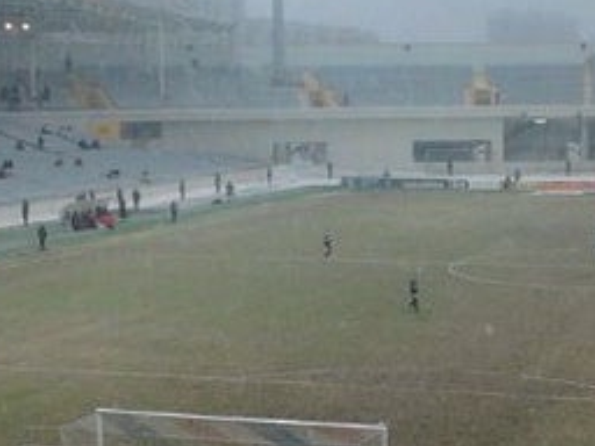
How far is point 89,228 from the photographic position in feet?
193

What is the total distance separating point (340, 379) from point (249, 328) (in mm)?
6690

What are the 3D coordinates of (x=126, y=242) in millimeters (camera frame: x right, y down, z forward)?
(-6290, 737, 54429)

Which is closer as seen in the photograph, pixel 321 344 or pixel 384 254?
pixel 321 344

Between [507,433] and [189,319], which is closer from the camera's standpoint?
[507,433]

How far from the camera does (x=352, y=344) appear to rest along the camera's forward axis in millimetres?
31171

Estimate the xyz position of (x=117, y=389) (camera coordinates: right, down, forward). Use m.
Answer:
(-3.30, 3.07, 27.08)

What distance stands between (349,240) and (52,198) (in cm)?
1926

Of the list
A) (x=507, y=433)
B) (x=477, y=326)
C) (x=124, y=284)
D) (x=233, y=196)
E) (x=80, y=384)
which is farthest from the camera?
(x=233, y=196)

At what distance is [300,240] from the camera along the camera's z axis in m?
54.1

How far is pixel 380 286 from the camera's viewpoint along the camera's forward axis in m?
40.5

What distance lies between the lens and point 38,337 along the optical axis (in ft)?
109

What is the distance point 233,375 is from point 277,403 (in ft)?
9.41

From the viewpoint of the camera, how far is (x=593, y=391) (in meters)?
25.7

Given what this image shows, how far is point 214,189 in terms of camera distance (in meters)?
79.7

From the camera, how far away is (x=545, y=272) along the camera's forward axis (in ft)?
140

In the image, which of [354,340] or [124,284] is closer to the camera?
[354,340]

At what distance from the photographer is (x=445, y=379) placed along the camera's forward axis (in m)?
27.0

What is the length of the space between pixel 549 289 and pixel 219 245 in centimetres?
1695

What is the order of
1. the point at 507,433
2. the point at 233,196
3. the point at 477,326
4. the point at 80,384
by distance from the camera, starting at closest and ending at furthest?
the point at 507,433
the point at 80,384
the point at 477,326
the point at 233,196

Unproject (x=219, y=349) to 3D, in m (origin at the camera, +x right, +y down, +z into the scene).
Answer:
(-1.64, 2.69, 31.03)

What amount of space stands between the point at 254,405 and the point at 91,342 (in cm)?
792

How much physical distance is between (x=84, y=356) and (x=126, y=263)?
17.2 metres
